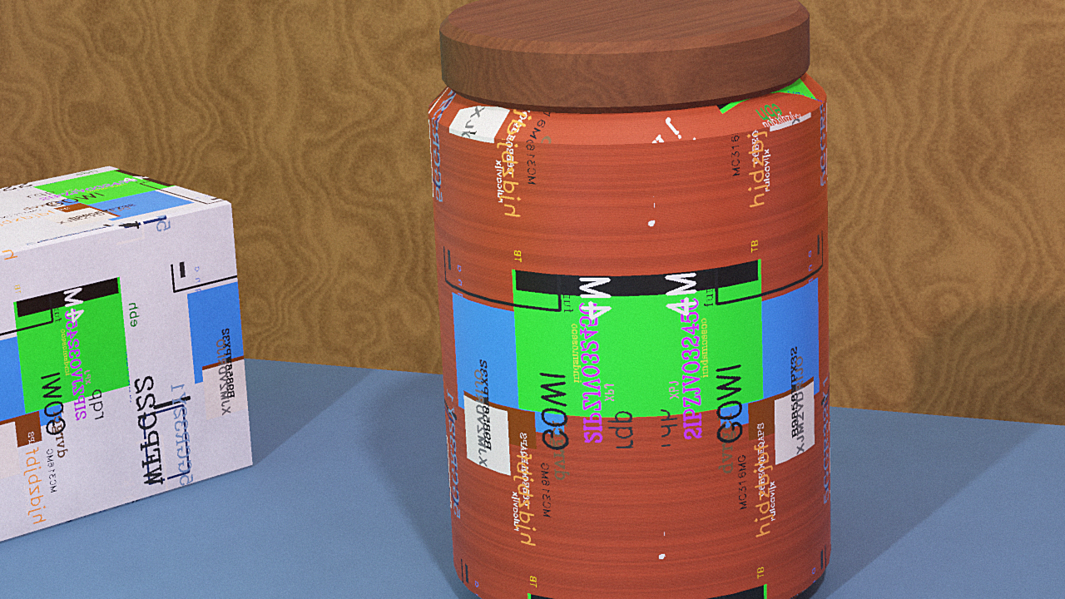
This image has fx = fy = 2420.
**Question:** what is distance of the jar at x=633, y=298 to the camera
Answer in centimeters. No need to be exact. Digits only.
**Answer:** 50

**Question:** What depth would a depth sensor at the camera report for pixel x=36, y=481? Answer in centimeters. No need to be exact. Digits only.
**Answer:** 60

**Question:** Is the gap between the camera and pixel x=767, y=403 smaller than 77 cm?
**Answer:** yes

